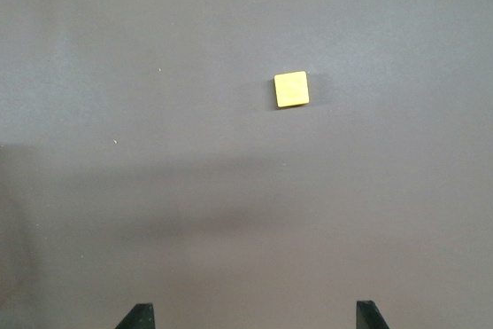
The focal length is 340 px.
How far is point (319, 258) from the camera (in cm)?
65.1
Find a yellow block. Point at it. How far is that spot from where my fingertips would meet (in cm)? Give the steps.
Where the fingertips would meet: pixel (255, 307), depth: about 16.4 cm
Yellow block: pixel (290, 85), depth: about 54.8 cm
Forward = object depth - fingertip depth = 54.8 - 16.4 = 38.4 cm
Right of the fingertips: about 3.1 cm
Down from the fingertips: about -21.4 cm
Total distance = sqrt(forward^2 + right^2 + down^2) = sqrt(38.4^2 + 3.1^2 + (-21.4)^2) = 44.1 cm
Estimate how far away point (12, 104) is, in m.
0.602
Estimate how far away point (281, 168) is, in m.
0.616
